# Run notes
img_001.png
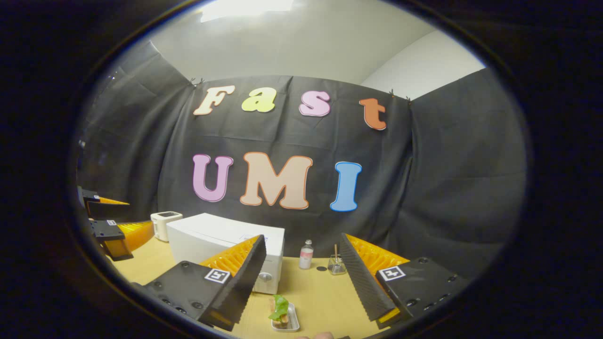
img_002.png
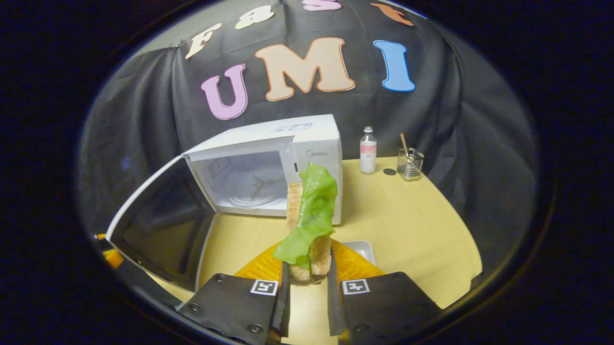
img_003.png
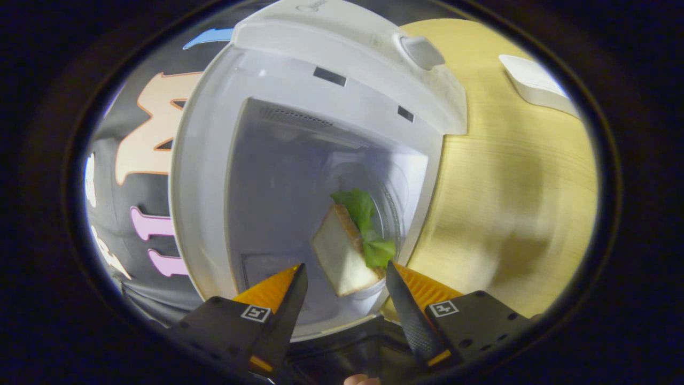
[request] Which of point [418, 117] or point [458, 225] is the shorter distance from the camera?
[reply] point [418, 117]
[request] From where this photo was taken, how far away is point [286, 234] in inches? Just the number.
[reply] 13.2
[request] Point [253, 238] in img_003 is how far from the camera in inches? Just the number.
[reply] 11.6
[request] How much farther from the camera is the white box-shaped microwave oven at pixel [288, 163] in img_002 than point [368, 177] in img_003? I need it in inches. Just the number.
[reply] 3.5
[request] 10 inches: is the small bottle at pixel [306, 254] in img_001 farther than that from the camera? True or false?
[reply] true
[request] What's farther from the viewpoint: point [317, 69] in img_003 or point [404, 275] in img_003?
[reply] point [404, 275] in img_003
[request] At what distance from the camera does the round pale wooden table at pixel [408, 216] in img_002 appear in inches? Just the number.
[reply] 14.1
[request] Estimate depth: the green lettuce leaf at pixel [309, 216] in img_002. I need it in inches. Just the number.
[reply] 4.3
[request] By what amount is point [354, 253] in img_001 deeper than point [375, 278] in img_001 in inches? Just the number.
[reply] 1.5
